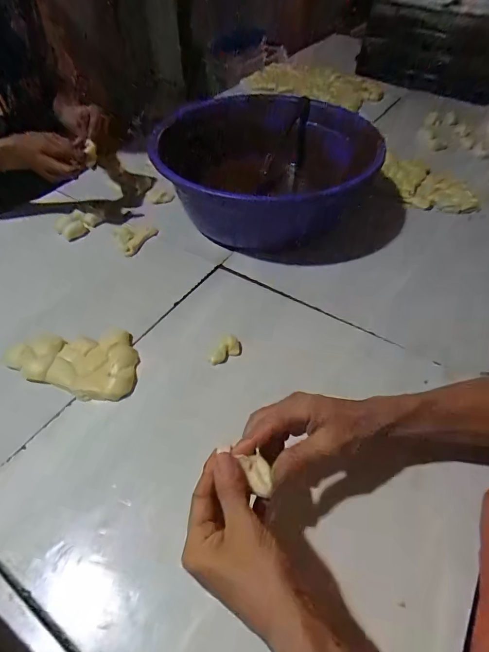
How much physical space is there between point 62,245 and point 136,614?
63.6cm

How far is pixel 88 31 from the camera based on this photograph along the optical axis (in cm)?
53.9

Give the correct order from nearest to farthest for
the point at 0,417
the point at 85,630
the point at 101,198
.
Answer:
1. the point at 85,630
2. the point at 0,417
3. the point at 101,198

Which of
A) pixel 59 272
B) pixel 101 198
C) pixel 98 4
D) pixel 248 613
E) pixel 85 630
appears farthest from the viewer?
pixel 101 198

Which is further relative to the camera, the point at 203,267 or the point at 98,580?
the point at 203,267

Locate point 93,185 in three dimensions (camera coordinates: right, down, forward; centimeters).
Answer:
(-34.5, -32.0, 82.1)

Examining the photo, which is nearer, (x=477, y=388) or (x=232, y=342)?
(x=477, y=388)

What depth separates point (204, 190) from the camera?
1.844ft

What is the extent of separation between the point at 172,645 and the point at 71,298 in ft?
2.04

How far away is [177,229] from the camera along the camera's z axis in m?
0.74

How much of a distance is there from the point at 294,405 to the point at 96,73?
64.0 centimetres

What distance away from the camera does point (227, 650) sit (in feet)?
1.11

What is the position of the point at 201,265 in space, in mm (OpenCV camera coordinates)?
(-86, -121, 720)

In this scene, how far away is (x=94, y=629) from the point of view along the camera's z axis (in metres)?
0.33

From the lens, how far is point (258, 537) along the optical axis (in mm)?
271

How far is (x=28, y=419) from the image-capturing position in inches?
27.04

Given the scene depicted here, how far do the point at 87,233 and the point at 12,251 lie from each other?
0.473 ft

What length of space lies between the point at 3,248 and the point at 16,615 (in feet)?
1.99

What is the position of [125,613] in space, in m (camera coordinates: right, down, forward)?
(-0.114, 0.275, 0.345)

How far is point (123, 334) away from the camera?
561 millimetres

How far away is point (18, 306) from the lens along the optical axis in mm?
725

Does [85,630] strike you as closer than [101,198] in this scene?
Yes

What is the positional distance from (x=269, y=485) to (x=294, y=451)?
3.7 centimetres
